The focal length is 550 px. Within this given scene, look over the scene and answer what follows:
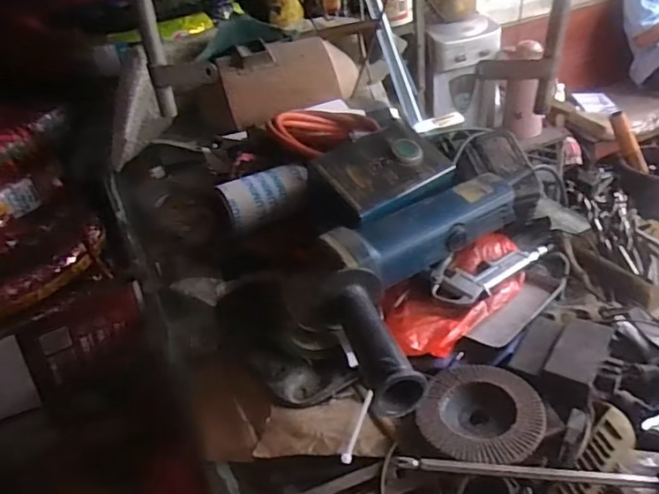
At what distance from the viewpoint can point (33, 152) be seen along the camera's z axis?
117.7 cm

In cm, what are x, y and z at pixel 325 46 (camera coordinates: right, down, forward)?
(-0.7, -36.7, 98.7)

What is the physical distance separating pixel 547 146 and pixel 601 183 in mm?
491

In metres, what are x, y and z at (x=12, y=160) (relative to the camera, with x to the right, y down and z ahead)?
(-0.652, -0.179, 1.150)

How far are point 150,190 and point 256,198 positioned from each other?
405 mm

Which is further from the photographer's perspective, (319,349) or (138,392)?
(138,392)

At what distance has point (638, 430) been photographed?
41.5 centimetres

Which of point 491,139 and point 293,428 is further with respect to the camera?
point 491,139

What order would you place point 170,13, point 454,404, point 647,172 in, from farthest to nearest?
point 647,172
point 170,13
point 454,404

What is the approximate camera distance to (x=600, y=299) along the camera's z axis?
542 mm

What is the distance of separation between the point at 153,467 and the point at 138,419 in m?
0.338

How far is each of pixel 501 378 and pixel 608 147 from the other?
6.903ft

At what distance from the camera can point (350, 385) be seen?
1.634 feet

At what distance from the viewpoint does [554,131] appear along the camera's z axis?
206.6cm

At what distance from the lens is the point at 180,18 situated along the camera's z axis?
45.89 inches

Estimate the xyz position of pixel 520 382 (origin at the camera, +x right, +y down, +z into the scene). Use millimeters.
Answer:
(157, 111, 446)

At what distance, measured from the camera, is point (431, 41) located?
1.850 metres

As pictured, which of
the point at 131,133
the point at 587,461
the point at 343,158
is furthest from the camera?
the point at 131,133

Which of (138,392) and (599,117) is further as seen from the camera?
(599,117)

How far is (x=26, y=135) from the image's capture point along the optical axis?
115.6 centimetres

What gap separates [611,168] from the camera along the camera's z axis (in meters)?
2.383

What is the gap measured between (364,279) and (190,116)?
65.6 centimetres

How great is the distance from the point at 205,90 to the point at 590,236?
0.708 meters
